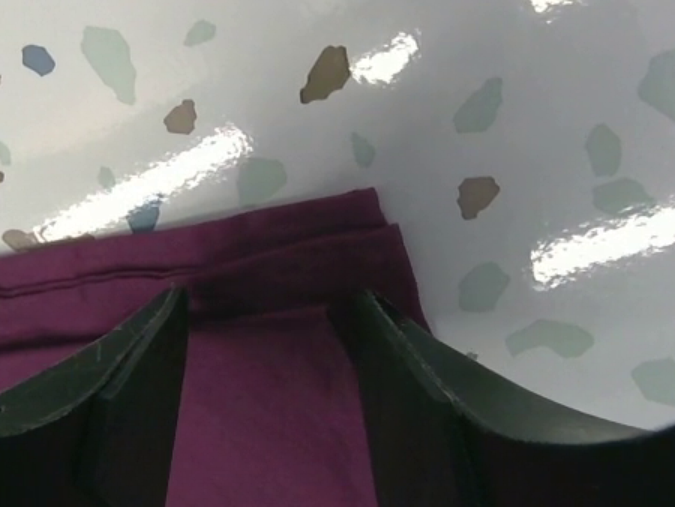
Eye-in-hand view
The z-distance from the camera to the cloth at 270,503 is 7.0 inches.
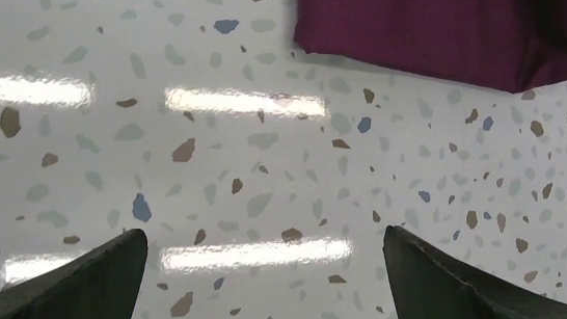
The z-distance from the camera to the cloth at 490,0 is 14.9 inches.
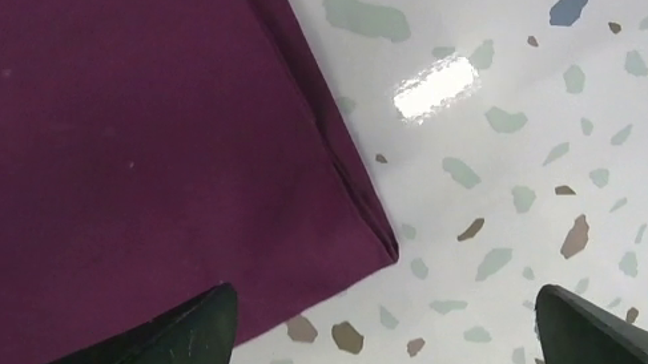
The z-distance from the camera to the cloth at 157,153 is 7.2 inches.
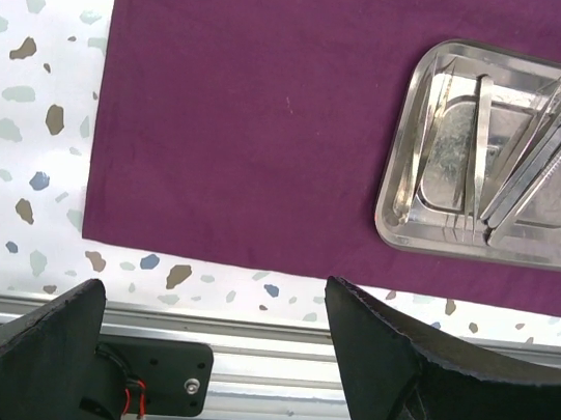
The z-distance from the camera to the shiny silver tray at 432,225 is 13.3 inches.
